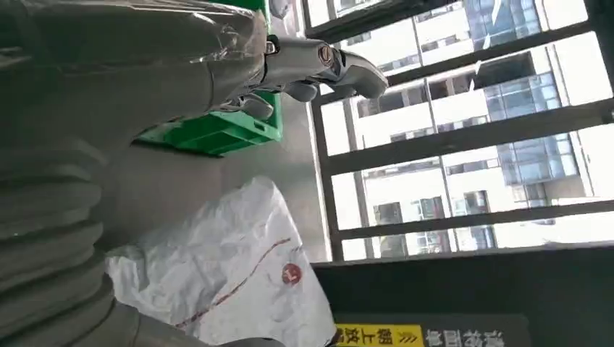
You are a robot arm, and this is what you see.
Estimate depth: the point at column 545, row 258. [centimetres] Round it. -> 25
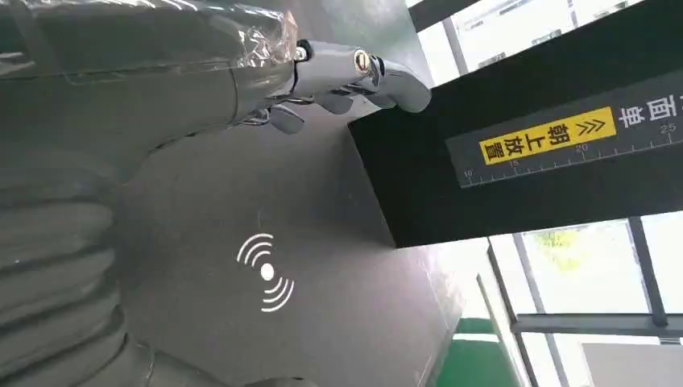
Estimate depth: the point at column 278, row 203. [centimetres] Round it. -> 25
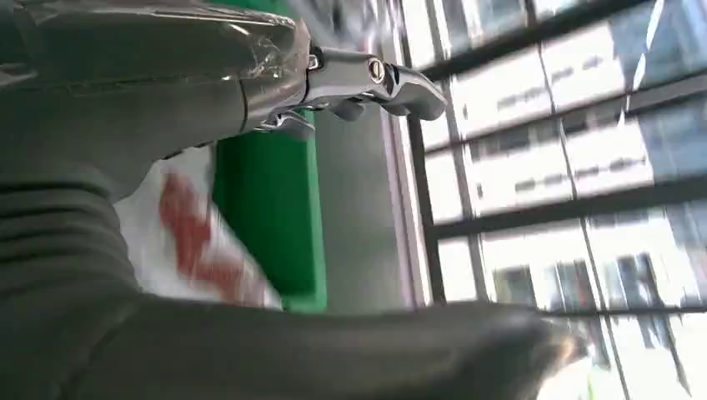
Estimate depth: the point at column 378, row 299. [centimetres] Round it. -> 57
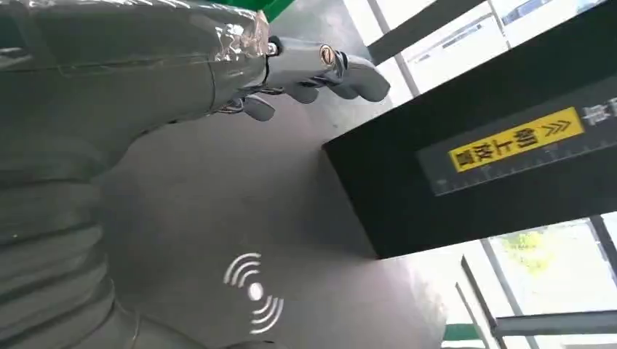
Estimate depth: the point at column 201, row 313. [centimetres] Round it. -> 18
